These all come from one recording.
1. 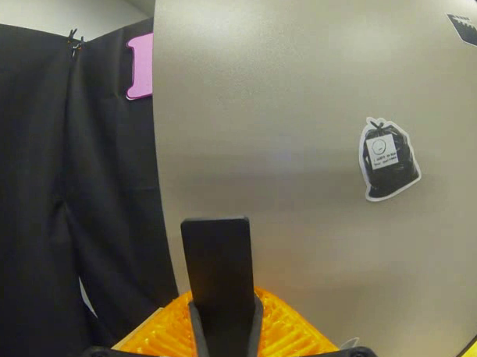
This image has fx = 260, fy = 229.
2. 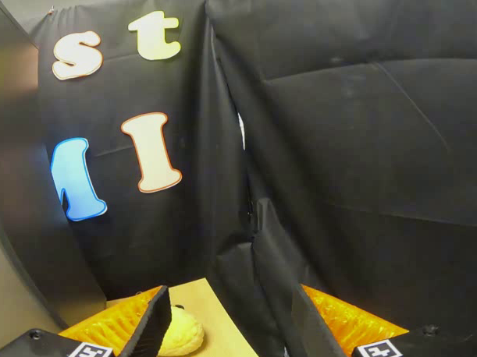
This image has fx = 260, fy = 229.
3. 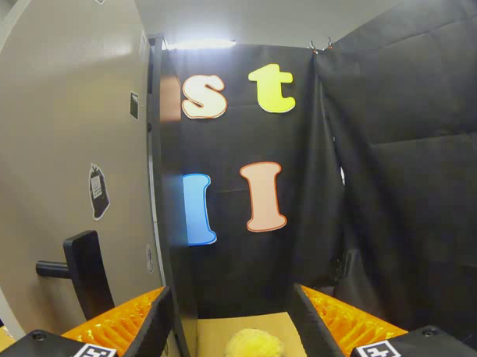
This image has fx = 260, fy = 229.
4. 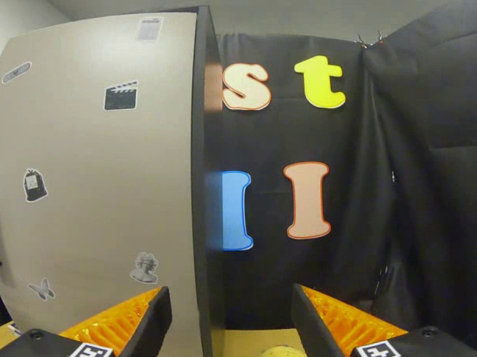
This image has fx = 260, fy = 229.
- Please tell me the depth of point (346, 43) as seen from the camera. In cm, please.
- Looking through the camera, point (346, 43) is about 95.0 cm away.
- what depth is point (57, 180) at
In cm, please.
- The estimated depth of point (57, 180) from the camera is 28.5 cm.
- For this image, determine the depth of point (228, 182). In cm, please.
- The range from the camera to point (228, 182) is 82.7 cm.
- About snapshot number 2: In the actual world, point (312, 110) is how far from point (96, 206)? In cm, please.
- As the crow flies, point (312, 110) to point (96, 206) is 72.5 cm.
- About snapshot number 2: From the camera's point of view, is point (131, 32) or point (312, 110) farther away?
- Of point (312, 110) and point (131, 32), the more remote from the camera is point (131, 32).
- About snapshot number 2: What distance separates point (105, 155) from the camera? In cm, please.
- The image puts point (105, 155) at a depth of 75.5 cm.
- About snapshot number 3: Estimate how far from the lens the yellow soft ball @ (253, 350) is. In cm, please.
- The yellow soft ball @ (253, 350) appears at a camera distance of 51.6 cm.
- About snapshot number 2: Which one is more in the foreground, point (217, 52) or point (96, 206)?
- When point (217, 52) and point (96, 206) are compared by distance to the camera, the closer is point (96, 206).
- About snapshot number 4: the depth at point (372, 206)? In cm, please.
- The camera is separated from point (372, 206) by 81.6 cm.
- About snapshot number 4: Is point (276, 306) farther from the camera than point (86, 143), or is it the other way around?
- Between point (86, 143) and point (276, 306), the one that lies farther from the camera is point (276, 306).
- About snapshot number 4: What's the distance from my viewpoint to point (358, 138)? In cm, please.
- The camera depth at point (358, 138) is 89.3 cm.
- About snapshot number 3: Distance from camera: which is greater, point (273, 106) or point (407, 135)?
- As for point (273, 106) and point (407, 135), the farther away is point (273, 106).
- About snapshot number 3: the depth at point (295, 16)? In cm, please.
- The estimated depth of point (295, 16) from the camera is 97.1 cm.
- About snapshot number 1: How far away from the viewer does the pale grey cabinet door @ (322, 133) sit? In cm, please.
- Seen from the camera, the pale grey cabinet door @ (322, 133) lies at a depth of 14.4 cm.
